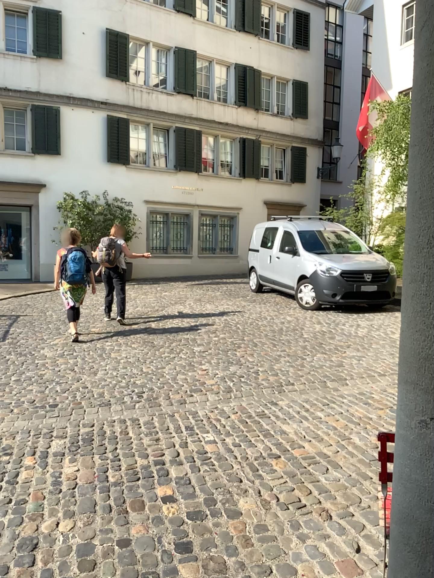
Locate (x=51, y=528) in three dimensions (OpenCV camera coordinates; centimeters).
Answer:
(-84, 122, 244)

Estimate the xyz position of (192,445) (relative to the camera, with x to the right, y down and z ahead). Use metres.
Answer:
(-0.18, 1.11, 3.42)

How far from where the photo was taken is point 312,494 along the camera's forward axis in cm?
270

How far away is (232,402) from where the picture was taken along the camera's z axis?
427 centimetres

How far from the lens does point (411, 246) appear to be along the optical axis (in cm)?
113

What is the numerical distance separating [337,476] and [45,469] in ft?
5.94

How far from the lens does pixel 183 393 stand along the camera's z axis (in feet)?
14.8

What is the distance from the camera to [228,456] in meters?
3.23

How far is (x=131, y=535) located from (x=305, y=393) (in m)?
2.44

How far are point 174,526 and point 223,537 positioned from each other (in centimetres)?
27

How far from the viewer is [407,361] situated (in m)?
1.17

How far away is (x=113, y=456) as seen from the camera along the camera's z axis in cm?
324

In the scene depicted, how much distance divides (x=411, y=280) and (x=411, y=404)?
0.96ft

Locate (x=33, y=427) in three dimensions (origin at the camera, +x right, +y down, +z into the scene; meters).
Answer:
(-1.41, 1.07, 3.72)

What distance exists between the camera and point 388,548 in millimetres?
1220

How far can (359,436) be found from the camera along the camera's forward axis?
3.49m
